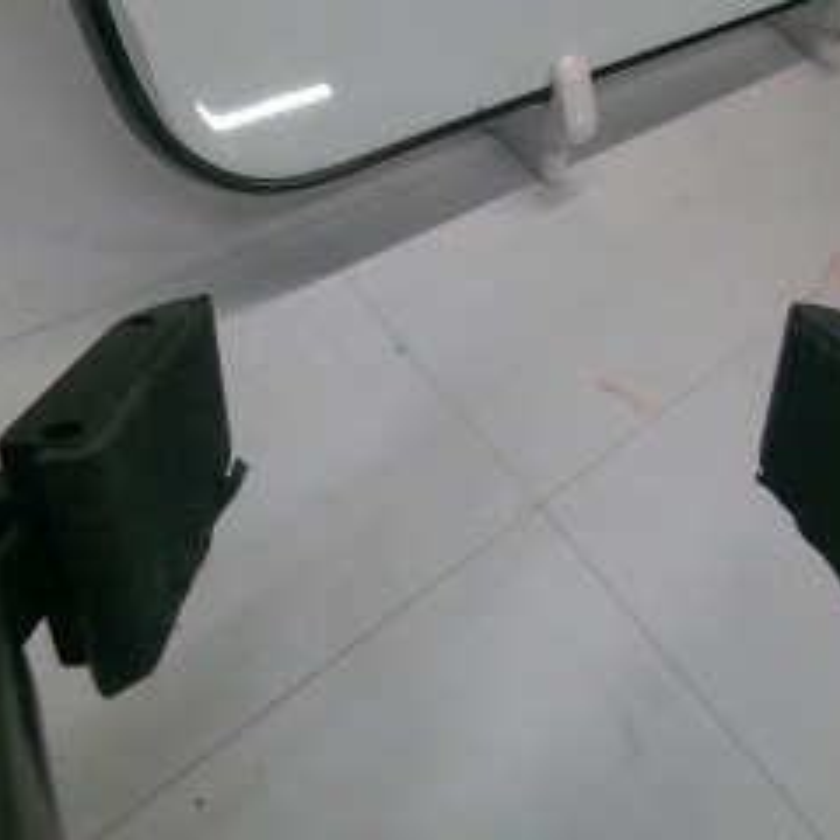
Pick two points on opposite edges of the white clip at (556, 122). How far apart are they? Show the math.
Real span ≈ 2.8 cm
Edges: (521, 157), (592, 89)
Apparent span = sqrt((592 - 521)^2 + (157 - 89)^2) = 98 px
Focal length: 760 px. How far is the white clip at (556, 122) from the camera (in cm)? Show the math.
Depth = focal length * real span / apparent span = 760 * 2.8 / 98 = 21.7 cm
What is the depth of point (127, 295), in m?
0.17
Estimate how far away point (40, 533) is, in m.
0.08
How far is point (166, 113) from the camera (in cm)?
14.5
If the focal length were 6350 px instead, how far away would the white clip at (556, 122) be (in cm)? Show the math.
Depth = focal length * real span / apparent span = 6350 * 2.8 / 98 = 181.4 cm
